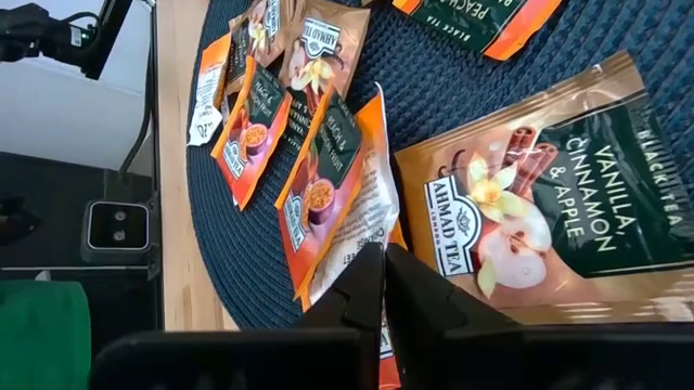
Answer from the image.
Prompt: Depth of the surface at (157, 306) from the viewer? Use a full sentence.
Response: Looking through the camera, the surface at (157, 306) is about 288 millimetres away.

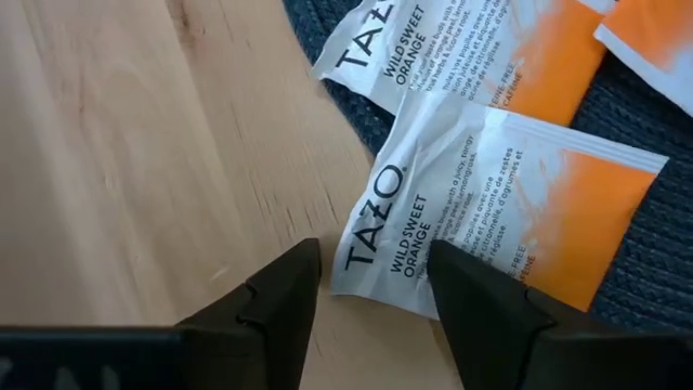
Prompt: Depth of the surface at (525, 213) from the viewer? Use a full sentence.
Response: Looking through the camera, the surface at (525, 213) is about 94 millimetres away.

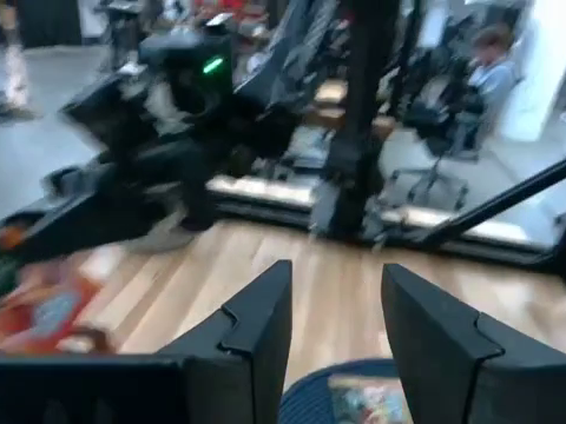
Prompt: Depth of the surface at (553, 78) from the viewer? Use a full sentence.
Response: Looking through the camera, the surface at (553, 78) is about 4094 millimetres away.

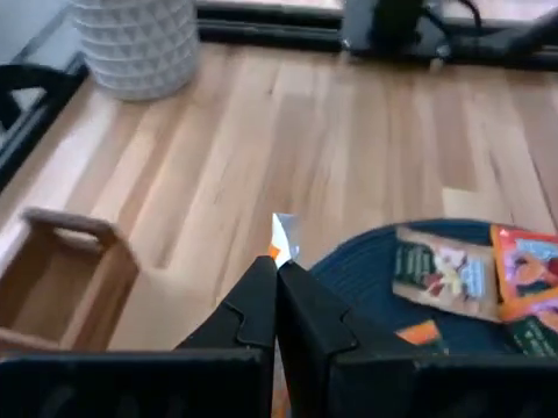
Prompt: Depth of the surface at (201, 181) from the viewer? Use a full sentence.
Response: Looking through the camera, the surface at (201, 181) is about 355 millimetres away.

